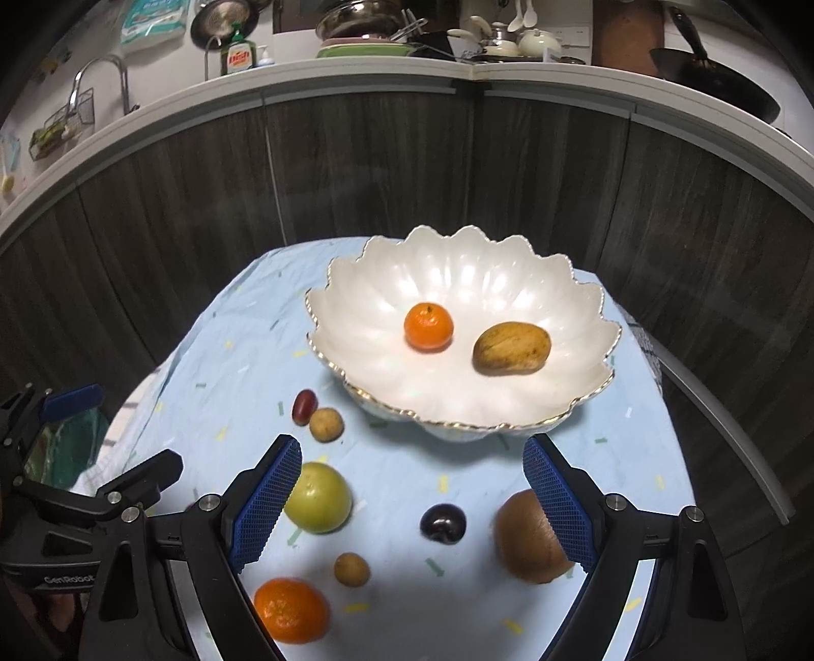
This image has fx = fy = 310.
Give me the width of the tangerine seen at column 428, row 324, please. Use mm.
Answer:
I'd estimate 46mm.
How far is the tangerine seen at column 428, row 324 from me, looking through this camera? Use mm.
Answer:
I'd estimate 283mm.
